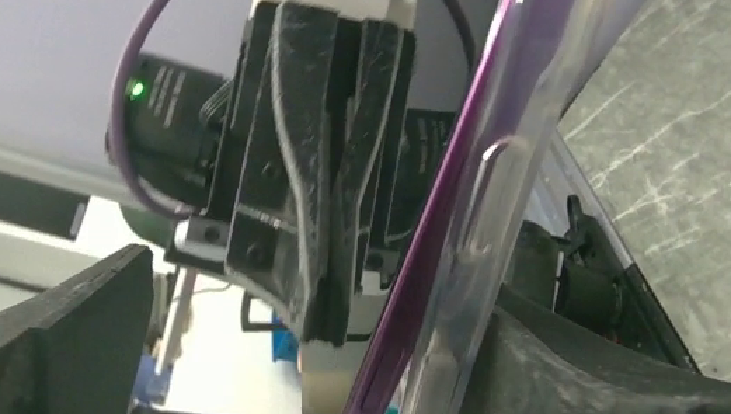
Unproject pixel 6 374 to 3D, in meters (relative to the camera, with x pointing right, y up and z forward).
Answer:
(-0.047, -0.022, 0.077)

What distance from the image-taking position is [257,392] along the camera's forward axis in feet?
9.436

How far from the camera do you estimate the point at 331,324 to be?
0.156m

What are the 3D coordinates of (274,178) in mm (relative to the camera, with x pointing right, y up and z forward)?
(-33, 10, 214)

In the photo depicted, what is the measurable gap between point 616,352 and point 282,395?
2991mm

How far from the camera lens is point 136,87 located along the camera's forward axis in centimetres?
28.3

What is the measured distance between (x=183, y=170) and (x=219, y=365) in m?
2.791

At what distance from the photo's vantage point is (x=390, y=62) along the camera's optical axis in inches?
8.41

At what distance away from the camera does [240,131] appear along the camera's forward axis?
0.724 feet

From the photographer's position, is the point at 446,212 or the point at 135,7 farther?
the point at 135,7

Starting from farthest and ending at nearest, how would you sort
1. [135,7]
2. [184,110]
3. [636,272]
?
[135,7]
[636,272]
[184,110]

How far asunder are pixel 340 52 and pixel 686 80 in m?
0.473

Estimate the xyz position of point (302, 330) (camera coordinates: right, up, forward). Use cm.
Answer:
(-1.6, -3.1, 15.4)

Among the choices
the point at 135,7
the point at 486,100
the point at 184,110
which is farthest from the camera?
the point at 135,7

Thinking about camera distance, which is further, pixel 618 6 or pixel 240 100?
pixel 618 6

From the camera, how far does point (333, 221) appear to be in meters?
0.174

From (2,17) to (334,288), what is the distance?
26.88 inches

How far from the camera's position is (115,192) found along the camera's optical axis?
770 millimetres

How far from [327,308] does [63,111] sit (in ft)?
2.264

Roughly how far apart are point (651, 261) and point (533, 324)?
1.672 ft

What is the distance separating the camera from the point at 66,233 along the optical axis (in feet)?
3.076

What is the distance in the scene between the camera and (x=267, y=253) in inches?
8.34
